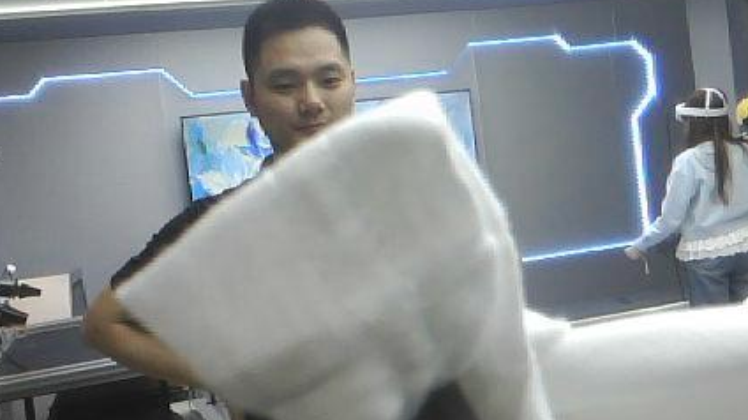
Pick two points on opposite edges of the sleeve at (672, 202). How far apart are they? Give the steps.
Real span: about 37.3 cm
Endpoints: (651, 246), (690, 168)
Span in the image = sqrt((690 - 651)^2 + (246 - 168)^2) = 87 px
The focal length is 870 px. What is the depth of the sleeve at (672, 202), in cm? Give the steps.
Distance from the camera = focal length * real span / span in the image = 870 * 37.3 / 87 = 373.0 cm
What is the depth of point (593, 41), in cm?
602.0
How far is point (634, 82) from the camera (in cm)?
604.8
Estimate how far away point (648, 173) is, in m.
6.028
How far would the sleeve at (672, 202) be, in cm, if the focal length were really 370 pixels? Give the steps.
Distance from the camera = focal length * real span / span in the image = 370 * 37.3 / 87 = 158.6 cm
